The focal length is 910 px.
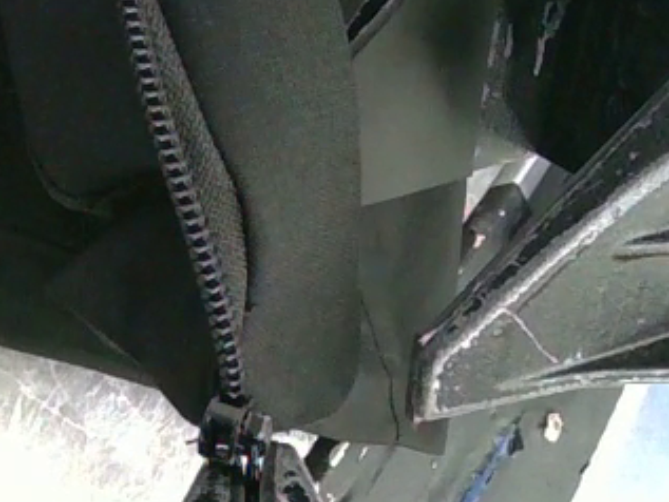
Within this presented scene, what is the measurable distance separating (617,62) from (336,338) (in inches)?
3.63

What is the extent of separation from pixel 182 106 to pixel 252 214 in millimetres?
16

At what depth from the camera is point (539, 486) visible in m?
0.35

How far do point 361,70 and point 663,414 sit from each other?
1.051 feet

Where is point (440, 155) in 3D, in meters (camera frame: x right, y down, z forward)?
(0.022, -0.020, 0.198)

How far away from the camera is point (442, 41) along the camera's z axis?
7.25 inches

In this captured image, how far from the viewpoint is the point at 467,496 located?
1.044ft

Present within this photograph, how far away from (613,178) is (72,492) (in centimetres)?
14.4

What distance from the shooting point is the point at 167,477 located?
0.752ft

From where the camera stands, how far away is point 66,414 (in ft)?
0.69

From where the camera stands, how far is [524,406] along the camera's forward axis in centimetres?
34.8

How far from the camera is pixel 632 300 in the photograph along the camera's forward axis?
0.466ft

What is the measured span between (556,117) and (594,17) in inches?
0.90

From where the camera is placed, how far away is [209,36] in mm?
117

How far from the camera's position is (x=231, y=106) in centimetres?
11.9

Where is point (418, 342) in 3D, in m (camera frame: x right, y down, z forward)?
(0.012, 0.014, 0.136)

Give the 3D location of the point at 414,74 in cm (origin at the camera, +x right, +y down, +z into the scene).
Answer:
(1.5, -3.4, 18.4)

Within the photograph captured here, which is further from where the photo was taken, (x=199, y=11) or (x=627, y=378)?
(x=627, y=378)

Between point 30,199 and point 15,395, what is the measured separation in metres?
0.04
